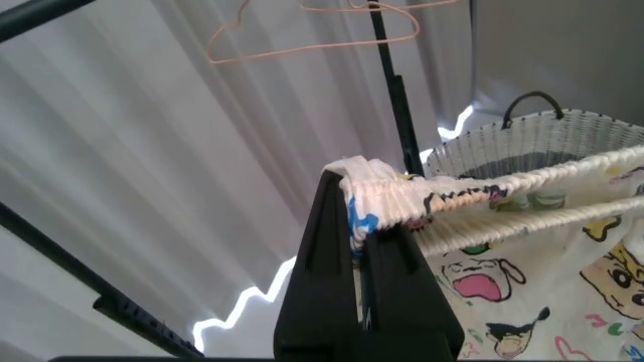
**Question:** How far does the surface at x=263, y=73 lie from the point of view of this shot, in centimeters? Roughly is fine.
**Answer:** 104 cm

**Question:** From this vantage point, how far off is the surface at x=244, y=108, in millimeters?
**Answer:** 1057 mm

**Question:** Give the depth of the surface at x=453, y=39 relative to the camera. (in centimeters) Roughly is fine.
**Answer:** 147 cm

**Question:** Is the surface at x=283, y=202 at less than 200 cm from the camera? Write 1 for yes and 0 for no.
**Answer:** 1

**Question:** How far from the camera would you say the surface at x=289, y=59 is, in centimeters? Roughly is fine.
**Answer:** 107 cm

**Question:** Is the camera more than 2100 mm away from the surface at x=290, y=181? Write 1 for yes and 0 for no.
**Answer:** 0

